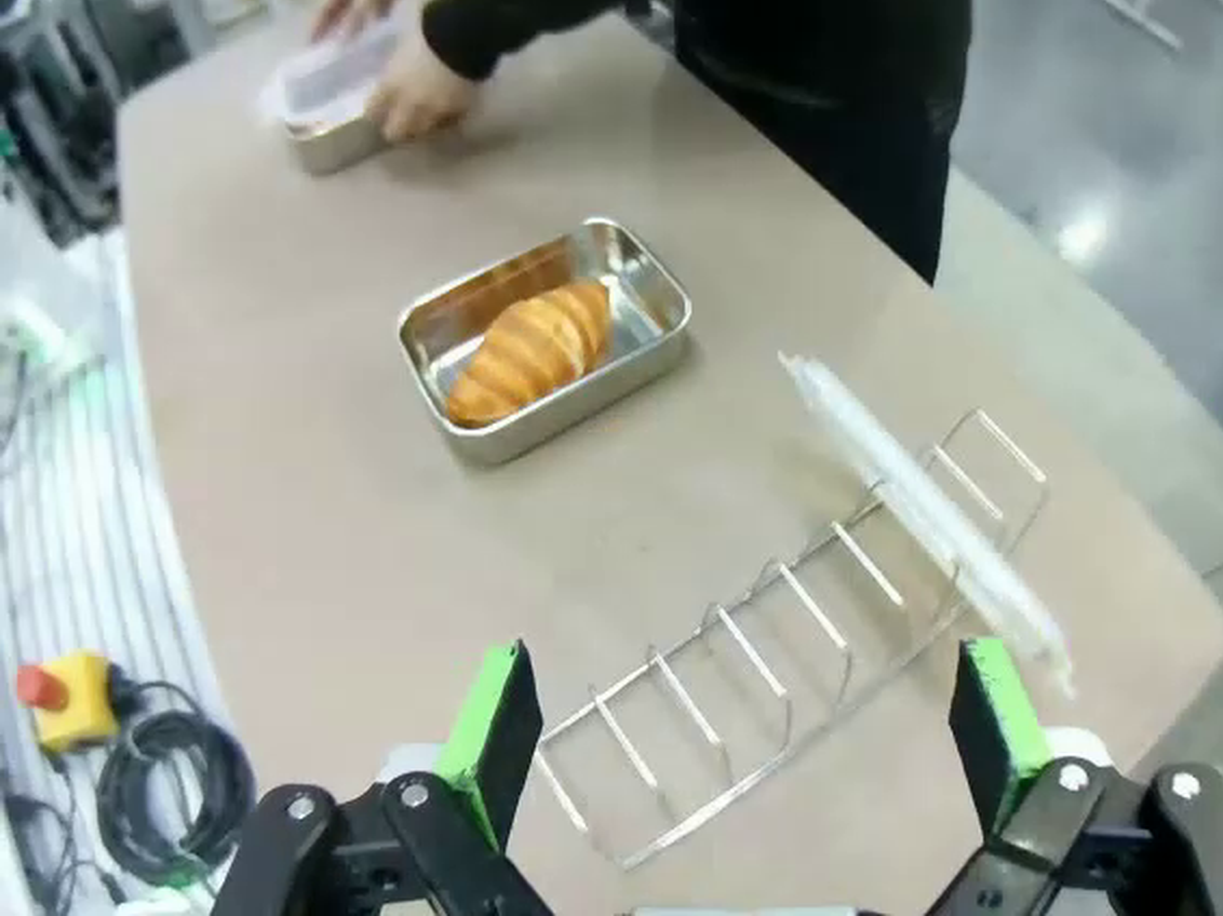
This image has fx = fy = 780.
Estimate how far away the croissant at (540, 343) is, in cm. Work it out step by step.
Real size ≈ 12.6 cm
Edge pixels: (450, 392), (608, 307)
Size in pixels = √((608 - 450)² + (392 - 307)²) = 179 px
Depth = focal length · real size / size in pixels = 780 · 12.6 / 179 = 54.9 cm
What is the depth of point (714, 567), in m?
0.473
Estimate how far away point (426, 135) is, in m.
0.708
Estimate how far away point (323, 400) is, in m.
0.542
